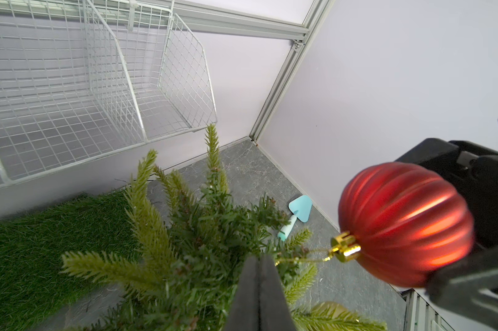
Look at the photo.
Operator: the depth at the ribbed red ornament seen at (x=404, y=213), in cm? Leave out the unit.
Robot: 8.6
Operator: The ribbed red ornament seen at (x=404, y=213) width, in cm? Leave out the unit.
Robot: 4.8
